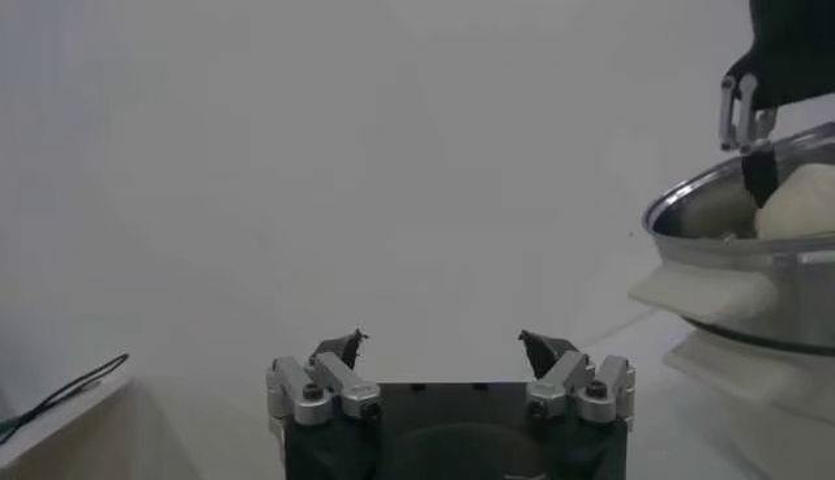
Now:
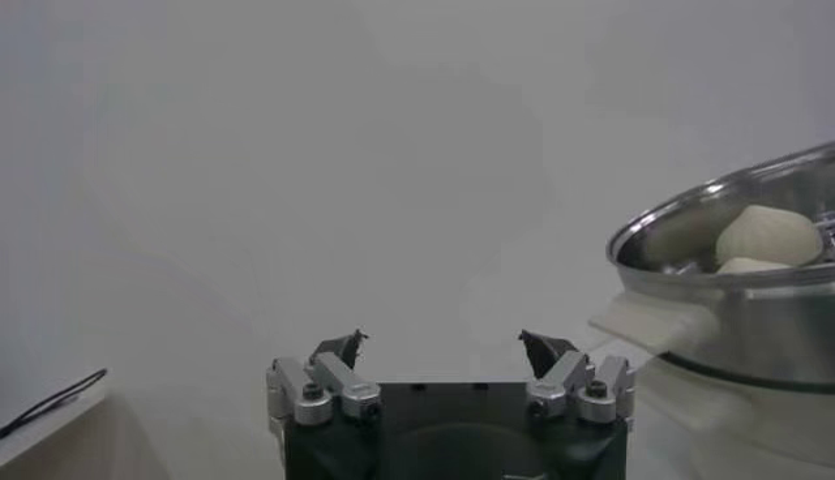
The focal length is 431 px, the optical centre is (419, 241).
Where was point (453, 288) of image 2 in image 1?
[473, 271]
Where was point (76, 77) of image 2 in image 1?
[89, 60]
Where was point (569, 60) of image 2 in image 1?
[591, 34]
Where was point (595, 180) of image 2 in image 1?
[617, 158]
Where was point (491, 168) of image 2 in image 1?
[510, 147]
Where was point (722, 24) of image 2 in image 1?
out of view
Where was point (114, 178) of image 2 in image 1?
[129, 162]
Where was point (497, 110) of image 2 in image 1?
[517, 87]
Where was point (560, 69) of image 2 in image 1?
[581, 44]
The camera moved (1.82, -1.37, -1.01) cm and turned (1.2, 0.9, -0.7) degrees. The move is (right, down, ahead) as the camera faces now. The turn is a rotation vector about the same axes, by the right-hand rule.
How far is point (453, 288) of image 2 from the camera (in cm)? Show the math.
Match in image 1: (473, 271)
Lens distortion: small
Without the rotation = (473, 271) rotated by (-1.2, -0.9, 0.7) degrees = (466, 281)
Disparity in x = 466 - 453 = 13 px
Pixels from centre = 466 - 419 = 47 px
Depth = (focal length * move right - pixels from centre * move ahead) / disparity = (431 * 1.82 - 47 * (-1.01)) / 13 = (784.42 - (-47.47)) / 13 = 831.89 / 13 = 64.0 cm
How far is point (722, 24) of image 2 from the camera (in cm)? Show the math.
Match in image 1: out of view, so can't triangulate
Depth: about 61.9 cm
